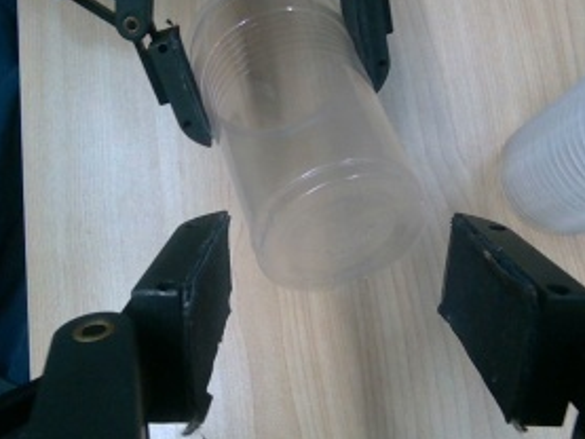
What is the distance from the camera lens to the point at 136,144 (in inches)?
10.60

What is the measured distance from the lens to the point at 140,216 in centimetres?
26.1

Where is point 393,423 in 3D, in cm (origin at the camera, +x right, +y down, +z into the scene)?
(5.4, 10.8, 24.0)

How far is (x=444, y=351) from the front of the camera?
0.25 m

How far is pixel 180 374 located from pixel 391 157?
0.245ft

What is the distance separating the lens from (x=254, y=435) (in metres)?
0.24

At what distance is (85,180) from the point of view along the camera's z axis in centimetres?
26.5

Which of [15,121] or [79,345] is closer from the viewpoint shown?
[79,345]

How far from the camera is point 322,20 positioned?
15.8 centimetres

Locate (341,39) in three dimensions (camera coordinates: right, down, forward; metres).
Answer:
(0.016, -0.061, 0.156)

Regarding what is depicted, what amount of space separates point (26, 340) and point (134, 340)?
0.924 feet

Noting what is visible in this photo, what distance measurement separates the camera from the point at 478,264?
3.47 inches

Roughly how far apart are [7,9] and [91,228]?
0.17 m

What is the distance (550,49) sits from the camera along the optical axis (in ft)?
0.94

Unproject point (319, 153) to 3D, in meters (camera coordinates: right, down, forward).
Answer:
(0.007, -0.017, 0.116)

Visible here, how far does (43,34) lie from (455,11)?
10.11 inches

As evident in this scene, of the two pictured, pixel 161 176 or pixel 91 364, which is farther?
pixel 161 176

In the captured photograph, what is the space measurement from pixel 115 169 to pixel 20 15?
0.394ft

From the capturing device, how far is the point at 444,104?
0.28 metres

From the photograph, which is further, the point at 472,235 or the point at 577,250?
the point at 577,250

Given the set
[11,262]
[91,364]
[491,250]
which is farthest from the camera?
[11,262]

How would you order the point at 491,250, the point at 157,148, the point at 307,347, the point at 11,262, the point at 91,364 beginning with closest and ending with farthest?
the point at 91,364 < the point at 491,250 < the point at 307,347 < the point at 157,148 < the point at 11,262

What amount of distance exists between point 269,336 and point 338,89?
0.15 metres
